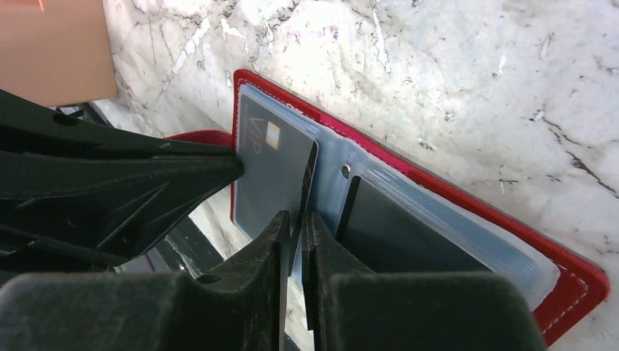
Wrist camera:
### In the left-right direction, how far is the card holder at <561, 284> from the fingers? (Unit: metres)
0.072 m to the right

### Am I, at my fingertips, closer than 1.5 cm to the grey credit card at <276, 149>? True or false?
False

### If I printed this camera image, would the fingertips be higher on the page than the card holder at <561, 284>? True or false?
True

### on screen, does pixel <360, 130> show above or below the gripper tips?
Above

